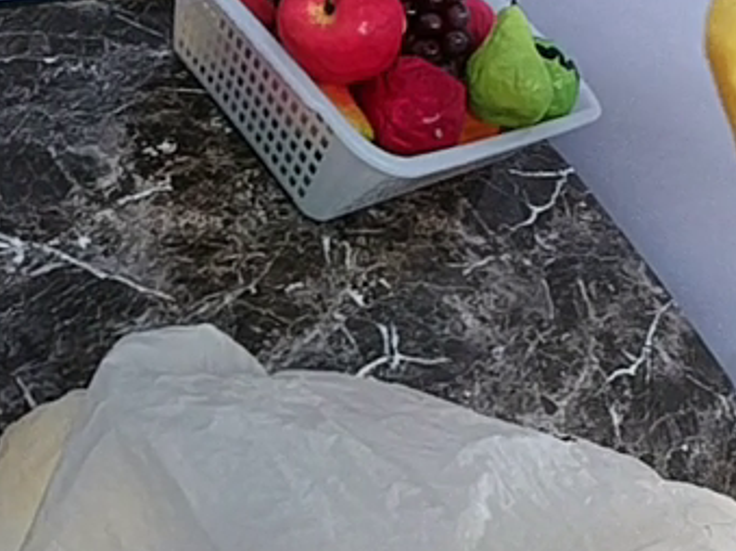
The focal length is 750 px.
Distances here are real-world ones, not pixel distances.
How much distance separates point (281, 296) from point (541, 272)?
10.50 inches

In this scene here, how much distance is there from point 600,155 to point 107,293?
62.8cm

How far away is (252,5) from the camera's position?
1.533 ft

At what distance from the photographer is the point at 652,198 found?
0.81 m

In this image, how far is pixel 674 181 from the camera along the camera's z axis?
79.0 cm

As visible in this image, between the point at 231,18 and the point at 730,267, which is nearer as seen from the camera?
the point at 231,18

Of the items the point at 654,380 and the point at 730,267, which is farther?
the point at 730,267

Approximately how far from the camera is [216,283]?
444mm

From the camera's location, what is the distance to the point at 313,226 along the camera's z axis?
1.699 ft

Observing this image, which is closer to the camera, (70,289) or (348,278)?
(70,289)

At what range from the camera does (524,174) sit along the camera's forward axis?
2.359 ft

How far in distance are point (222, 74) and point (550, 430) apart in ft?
1.13

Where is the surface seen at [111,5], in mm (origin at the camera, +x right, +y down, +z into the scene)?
(-200, -222, 552)

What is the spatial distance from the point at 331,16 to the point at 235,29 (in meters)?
0.07

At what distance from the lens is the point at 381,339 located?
19.21 inches

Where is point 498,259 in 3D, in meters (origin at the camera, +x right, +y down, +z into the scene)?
(0.108, -0.014, 0.610)

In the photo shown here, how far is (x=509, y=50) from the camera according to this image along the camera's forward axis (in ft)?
1.70

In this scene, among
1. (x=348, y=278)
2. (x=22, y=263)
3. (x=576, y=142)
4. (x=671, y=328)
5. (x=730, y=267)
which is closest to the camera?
(x=22, y=263)

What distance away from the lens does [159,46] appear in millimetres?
549

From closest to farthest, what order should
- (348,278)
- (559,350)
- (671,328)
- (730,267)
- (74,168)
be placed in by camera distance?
(74,168) → (348,278) → (559,350) → (671,328) → (730,267)

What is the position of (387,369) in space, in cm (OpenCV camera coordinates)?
(1.3, 6.0, 47.6)

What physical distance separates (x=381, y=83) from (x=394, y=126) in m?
0.03

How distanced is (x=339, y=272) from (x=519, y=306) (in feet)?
0.55
